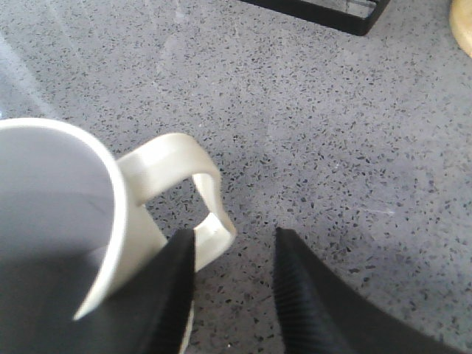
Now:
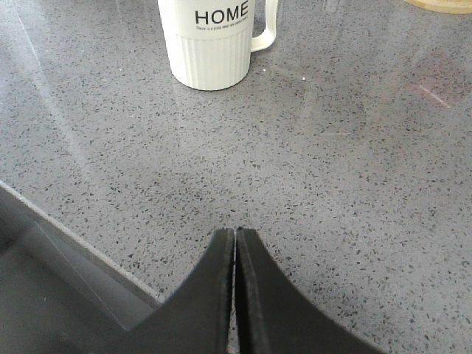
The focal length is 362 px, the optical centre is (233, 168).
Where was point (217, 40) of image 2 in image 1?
out of view
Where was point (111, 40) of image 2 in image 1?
out of view
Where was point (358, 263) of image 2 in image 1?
out of view
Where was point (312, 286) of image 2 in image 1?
out of view
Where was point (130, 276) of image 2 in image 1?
out of view
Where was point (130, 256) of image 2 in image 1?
out of view
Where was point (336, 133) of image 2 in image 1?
out of view
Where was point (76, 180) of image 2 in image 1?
out of view
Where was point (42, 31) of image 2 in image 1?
out of view
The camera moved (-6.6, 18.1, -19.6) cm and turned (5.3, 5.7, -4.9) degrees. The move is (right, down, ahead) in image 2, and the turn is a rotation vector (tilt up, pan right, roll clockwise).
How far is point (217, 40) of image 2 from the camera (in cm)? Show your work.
Same point in image 1: out of view, so can't triangulate
Estimated depth: about 28.9 cm
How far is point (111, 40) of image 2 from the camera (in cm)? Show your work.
Same point in image 1: out of view, so can't triangulate
Estimated depth: about 38.0 cm
